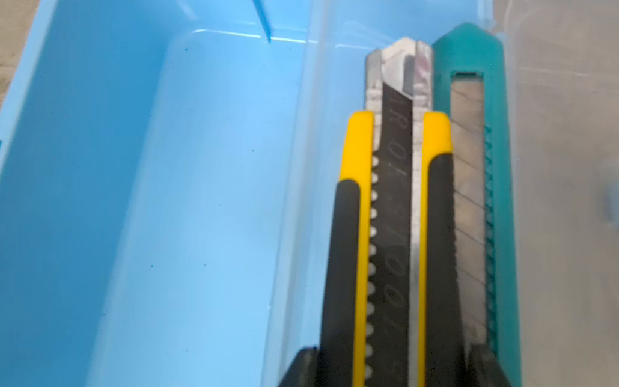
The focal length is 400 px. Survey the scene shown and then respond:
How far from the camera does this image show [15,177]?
0.487ft

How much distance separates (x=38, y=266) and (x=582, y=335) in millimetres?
220

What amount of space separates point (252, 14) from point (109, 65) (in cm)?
6.5

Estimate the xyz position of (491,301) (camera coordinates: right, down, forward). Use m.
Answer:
(0.047, 0.026, 0.101)

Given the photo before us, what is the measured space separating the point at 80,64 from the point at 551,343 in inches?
8.80

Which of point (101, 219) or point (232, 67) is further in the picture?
point (232, 67)

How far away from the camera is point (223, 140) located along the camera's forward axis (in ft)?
0.696

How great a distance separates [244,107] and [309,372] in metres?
0.151

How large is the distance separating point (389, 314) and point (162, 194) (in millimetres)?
151

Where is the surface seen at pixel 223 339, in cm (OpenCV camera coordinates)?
(-3.5, 5.9, 19.7)

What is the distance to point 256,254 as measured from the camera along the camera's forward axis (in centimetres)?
20.2

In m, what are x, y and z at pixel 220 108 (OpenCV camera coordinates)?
(-0.042, -0.041, 0.215)

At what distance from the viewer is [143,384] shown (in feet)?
0.649

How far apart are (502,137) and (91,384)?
189 mm

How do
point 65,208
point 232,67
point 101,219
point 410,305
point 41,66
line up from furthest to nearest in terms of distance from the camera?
1. point 232,67
2. point 101,219
3. point 65,208
4. point 41,66
5. point 410,305

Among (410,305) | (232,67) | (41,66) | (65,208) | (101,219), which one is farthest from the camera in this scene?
(232,67)

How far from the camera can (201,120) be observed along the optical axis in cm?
21.5

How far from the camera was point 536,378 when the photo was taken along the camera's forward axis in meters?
0.176

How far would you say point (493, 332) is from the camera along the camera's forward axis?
100 millimetres

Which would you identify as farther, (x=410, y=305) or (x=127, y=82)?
(x=127, y=82)

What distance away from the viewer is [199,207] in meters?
0.208

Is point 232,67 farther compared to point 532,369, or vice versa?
point 232,67

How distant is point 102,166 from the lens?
0.613 feet
